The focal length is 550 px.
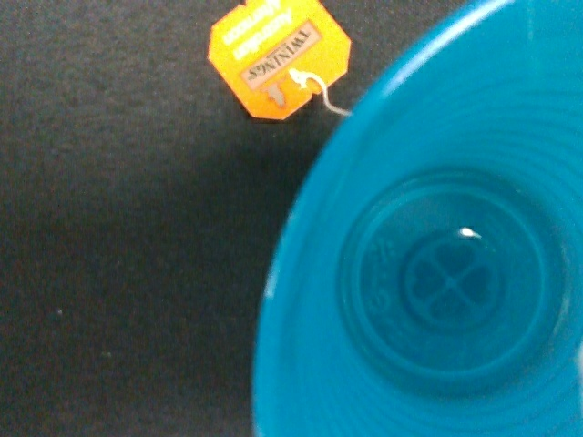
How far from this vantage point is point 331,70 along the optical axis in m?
0.132

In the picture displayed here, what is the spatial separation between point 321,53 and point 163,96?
0.127 ft

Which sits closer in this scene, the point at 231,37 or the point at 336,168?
the point at 336,168

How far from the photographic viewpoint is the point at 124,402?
0.134 meters

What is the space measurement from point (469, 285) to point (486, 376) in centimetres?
2.1

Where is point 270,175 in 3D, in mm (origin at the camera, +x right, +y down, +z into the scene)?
(-5, -11, 132)

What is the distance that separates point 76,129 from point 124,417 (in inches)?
2.75

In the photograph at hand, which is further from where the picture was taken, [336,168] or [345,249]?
[345,249]

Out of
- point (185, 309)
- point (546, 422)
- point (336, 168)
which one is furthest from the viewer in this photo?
point (185, 309)

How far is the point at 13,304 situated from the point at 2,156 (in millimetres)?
36

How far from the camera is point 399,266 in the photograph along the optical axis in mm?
131

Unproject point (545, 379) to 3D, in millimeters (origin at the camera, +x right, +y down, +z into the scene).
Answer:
(55, 35, 122)

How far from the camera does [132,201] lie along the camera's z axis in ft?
0.436

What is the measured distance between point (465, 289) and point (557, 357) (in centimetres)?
2.4

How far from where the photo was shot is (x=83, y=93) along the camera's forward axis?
133mm

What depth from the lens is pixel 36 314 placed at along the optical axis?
134mm

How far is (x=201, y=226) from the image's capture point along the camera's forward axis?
5.23 inches

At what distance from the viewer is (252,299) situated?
0.436ft

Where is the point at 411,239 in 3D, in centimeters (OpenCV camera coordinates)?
(2.8, 0.5, 13.1)

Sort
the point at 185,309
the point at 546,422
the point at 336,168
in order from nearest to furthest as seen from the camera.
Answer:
the point at 336,168, the point at 546,422, the point at 185,309

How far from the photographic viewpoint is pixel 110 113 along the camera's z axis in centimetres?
13.3

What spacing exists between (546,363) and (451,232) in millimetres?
35
